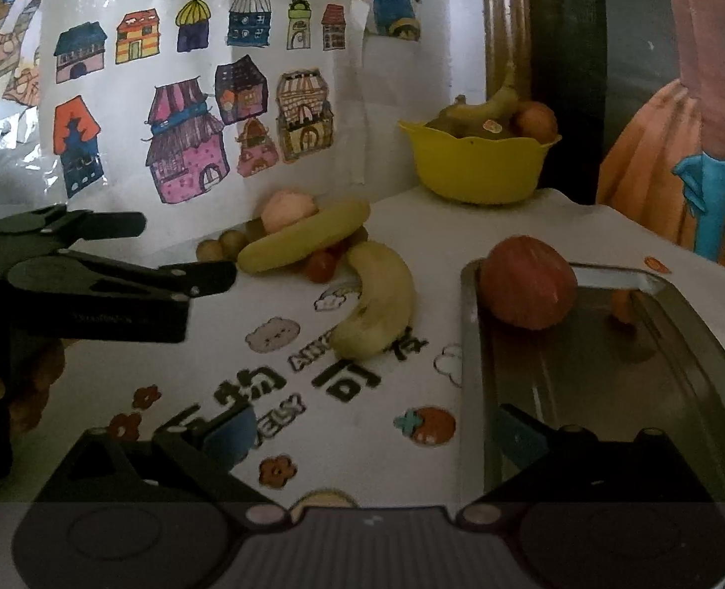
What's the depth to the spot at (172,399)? 8.1 in
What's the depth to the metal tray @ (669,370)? 7.4 in
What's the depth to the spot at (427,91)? 20.6 in
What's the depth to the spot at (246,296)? 12.1 in
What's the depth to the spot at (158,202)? 11.4 in
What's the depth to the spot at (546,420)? 6.8 in
